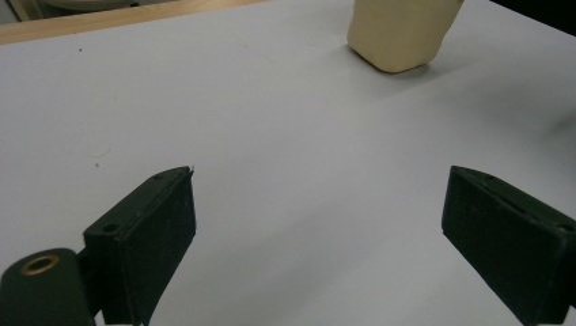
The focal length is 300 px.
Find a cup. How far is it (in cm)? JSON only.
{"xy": [401, 34], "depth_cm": 27.1}
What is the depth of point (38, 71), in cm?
26.3
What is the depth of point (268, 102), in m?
0.26
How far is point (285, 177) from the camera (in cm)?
20.9
